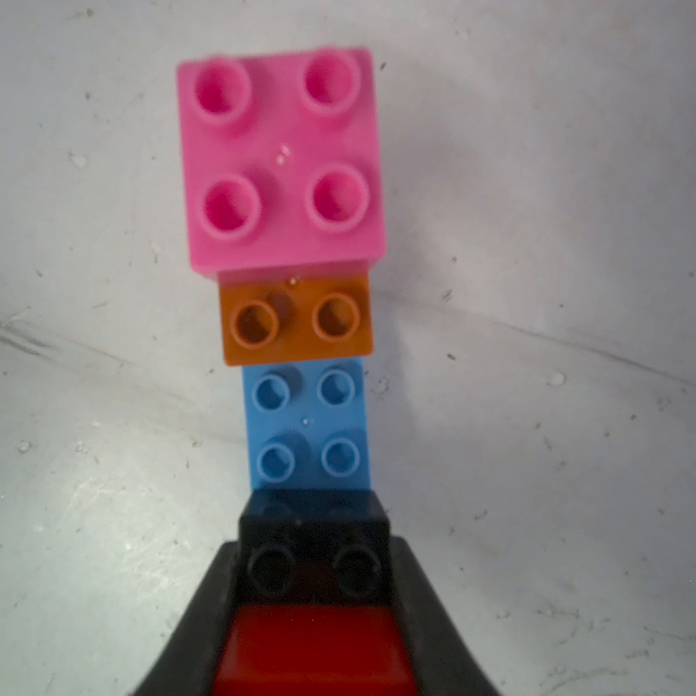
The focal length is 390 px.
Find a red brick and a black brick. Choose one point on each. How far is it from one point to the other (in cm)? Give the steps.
Red brick: pixel (314, 651), depth ~ 6.6 cm
Black brick: pixel (314, 529), depth ~ 8.0 cm
Difference across the image ~ 1.3 cm
Depth difference = 8.0 - 6.6 = 1.4 cm
Distance = sqrt(difference across the image**2 + depth difference**2) = sqrt(1.3**2 + 1.4**2) = 1.9 cm
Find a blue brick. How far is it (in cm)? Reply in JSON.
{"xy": [307, 428], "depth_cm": 9.7}
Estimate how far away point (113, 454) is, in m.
0.118
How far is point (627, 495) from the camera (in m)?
0.119
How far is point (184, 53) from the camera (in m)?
0.116
